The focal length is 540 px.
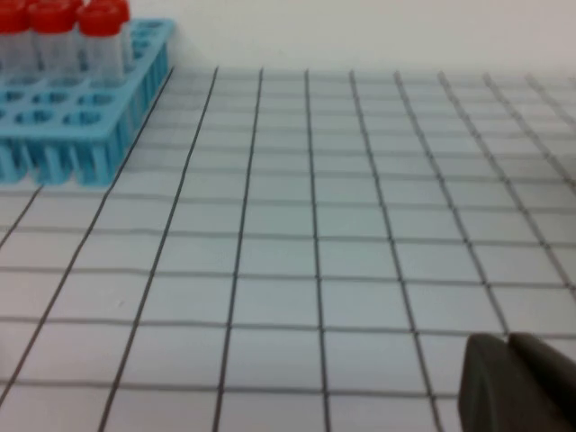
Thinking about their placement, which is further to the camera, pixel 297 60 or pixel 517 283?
pixel 297 60

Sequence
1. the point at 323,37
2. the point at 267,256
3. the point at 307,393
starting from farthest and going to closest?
the point at 323,37 → the point at 267,256 → the point at 307,393

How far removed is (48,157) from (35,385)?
166mm

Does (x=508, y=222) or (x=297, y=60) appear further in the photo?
(x=297, y=60)

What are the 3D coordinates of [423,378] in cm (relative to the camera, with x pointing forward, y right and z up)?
(25.3, 6.6, -7.2)

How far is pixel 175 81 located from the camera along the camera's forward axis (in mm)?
512

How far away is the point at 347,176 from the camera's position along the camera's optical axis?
39.2cm

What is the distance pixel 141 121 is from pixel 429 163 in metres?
0.230

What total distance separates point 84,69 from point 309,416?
0.992 feet

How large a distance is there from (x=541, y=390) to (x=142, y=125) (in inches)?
15.67

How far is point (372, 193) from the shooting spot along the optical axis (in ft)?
1.233

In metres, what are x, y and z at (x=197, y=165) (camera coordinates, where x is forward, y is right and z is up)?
(0.395, -0.060, 0.042)

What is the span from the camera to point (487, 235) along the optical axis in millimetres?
343

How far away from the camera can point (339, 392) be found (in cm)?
24.4

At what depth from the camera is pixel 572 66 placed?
55.7 centimetres

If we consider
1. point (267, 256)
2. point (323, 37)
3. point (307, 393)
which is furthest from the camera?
point (323, 37)

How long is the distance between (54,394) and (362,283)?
163 mm

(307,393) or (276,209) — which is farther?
(276,209)

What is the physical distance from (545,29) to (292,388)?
466 mm

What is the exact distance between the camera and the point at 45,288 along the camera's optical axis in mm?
289

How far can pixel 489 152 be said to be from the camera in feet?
1.411

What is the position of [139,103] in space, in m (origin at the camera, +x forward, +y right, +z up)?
(0.427, -0.111, 0.093)

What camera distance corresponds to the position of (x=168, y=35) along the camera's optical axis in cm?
50.1
